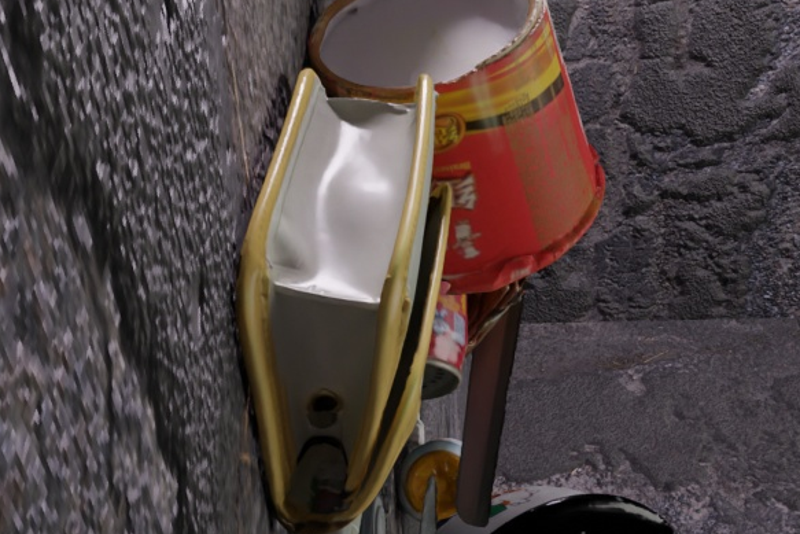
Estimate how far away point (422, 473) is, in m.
1.02
